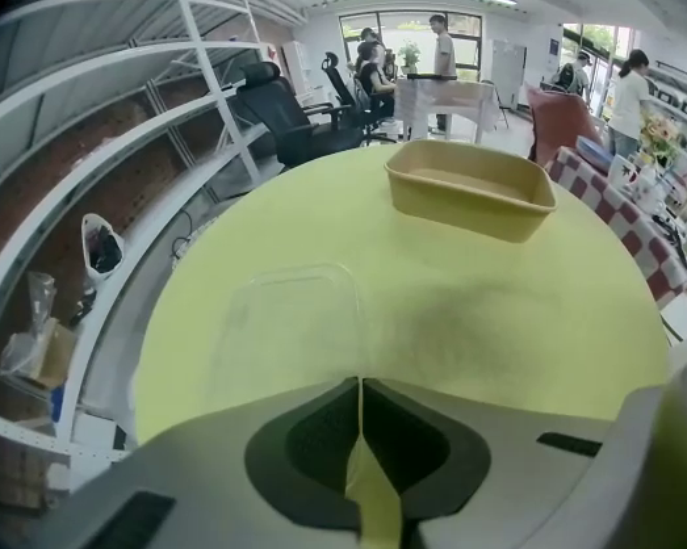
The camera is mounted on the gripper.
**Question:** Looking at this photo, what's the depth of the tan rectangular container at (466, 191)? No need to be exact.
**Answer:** Seen from the camera, the tan rectangular container at (466, 191) lies at a depth of 14 cm.

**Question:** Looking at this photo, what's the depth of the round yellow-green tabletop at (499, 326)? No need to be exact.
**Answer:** Seen from the camera, the round yellow-green tabletop at (499, 326) lies at a depth of 12 cm.

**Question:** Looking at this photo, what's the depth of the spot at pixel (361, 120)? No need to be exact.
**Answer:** Seen from the camera, the spot at pixel (361, 120) lies at a depth of 196 cm.

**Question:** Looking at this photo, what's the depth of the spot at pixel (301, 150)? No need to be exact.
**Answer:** Seen from the camera, the spot at pixel (301, 150) lies at a depth of 116 cm.

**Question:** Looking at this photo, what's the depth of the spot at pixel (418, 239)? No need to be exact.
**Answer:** Seen from the camera, the spot at pixel (418, 239) lies at a depth of 18 cm.

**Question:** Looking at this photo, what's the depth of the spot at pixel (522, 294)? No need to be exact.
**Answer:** Seen from the camera, the spot at pixel (522, 294) lies at a depth of 13 cm.

